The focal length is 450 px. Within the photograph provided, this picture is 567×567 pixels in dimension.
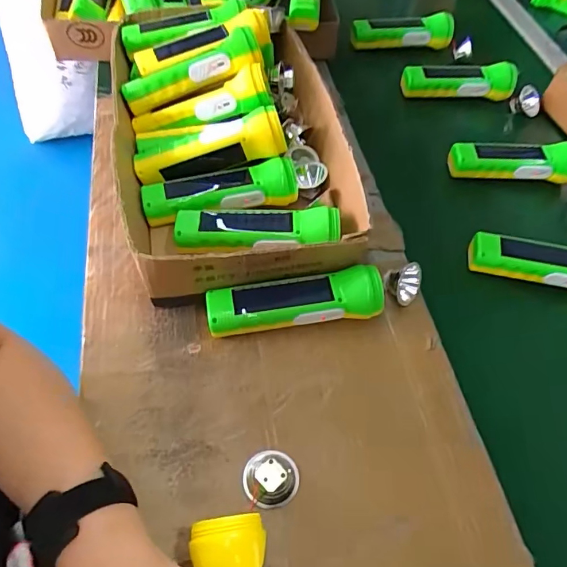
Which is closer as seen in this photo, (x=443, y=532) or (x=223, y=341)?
(x=443, y=532)

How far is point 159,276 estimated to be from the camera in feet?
1.275

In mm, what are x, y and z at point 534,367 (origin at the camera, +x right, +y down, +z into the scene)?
(493, 165, 853)

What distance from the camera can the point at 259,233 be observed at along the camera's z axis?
440 mm

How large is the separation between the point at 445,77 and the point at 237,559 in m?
0.679

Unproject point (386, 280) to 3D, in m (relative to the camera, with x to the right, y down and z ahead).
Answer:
(0.107, -0.003, 0.460)

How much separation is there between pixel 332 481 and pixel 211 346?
0.161 metres

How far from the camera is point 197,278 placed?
0.398 meters

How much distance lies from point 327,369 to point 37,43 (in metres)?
1.481

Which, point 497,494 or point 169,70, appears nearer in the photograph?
point 497,494

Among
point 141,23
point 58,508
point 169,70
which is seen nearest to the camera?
point 58,508

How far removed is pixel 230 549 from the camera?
0.946 ft

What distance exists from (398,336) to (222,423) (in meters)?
0.188

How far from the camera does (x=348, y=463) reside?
1.192 ft

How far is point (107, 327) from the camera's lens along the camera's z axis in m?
0.423

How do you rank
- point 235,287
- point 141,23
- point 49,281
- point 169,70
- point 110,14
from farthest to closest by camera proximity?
1. point 49,281
2. point 110,14
3. point 141,23
4. point 169,70
5. point 235,287

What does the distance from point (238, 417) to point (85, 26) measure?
22.02 inches

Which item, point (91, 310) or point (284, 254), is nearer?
point (284, 254)

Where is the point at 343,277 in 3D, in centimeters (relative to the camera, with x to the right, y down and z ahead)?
(5.7, -0.5, 41.8)

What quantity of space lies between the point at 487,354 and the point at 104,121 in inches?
31.31

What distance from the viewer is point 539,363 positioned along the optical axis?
33.35 inches

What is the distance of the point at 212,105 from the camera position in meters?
0.509

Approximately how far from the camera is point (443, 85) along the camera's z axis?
0.668m
